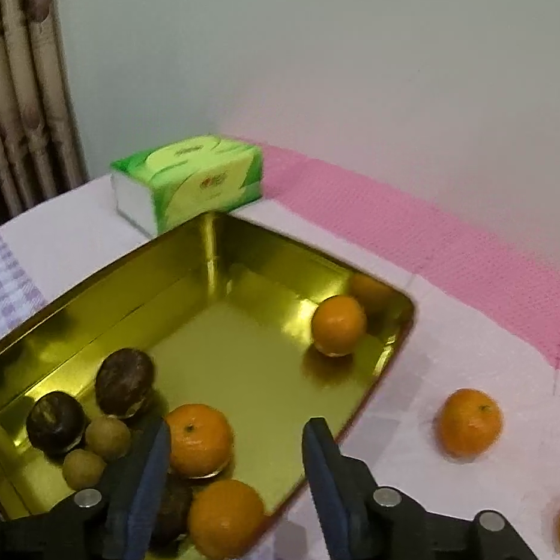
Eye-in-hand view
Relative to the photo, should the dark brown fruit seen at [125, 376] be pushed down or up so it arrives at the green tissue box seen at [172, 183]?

Up

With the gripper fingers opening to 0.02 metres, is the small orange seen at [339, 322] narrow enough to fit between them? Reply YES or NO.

NO

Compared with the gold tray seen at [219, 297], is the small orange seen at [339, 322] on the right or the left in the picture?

Right

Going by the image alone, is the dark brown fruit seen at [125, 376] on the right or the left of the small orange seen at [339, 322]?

Left

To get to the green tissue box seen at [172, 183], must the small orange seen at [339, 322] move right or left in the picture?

Left

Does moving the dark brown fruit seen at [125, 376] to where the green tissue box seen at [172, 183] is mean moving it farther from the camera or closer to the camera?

Farther

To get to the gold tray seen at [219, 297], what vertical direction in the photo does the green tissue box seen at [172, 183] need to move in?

Down

